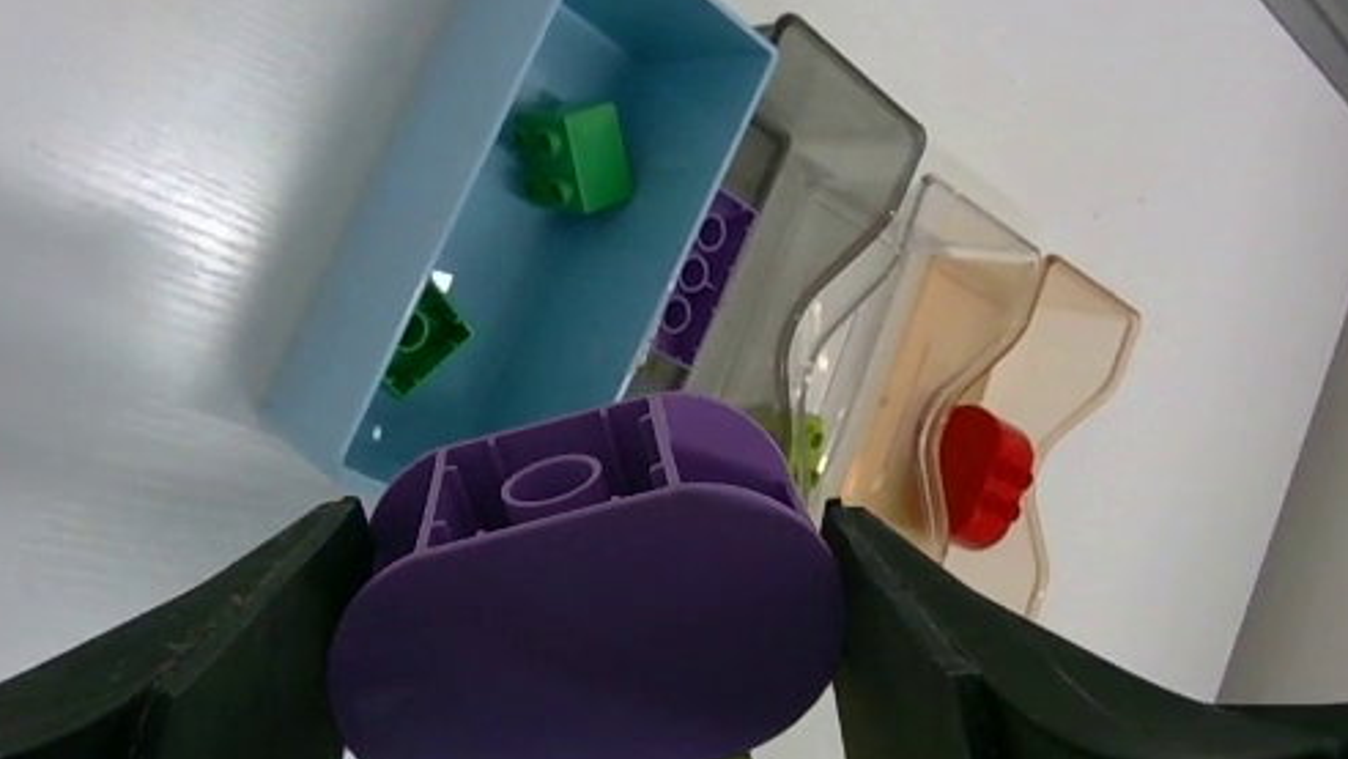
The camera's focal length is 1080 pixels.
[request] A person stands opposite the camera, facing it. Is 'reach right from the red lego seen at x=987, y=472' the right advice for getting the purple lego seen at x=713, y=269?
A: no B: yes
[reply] B: yes
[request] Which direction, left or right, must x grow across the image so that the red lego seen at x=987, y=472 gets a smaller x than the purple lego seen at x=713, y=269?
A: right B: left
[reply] B: left
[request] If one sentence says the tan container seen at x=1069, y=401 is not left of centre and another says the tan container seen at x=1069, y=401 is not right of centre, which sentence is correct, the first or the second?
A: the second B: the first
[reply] B: the first
